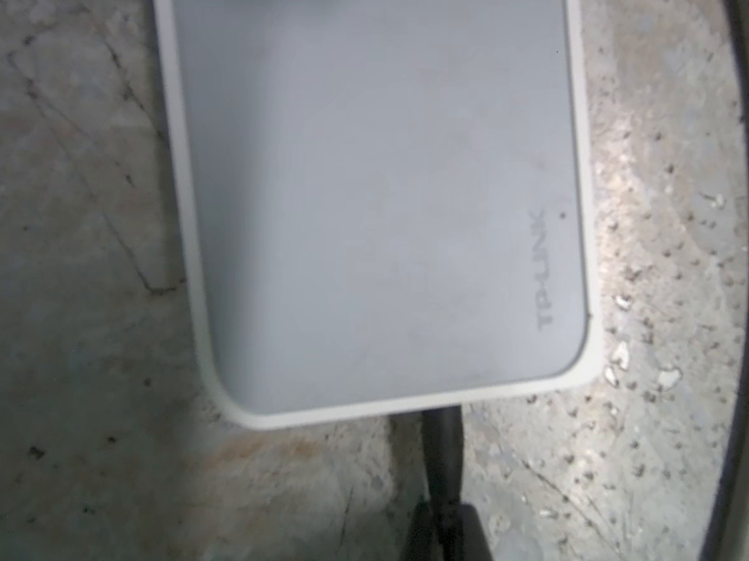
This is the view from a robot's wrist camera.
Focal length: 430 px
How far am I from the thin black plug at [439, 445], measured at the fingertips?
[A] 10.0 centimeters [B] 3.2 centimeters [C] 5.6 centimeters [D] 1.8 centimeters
D
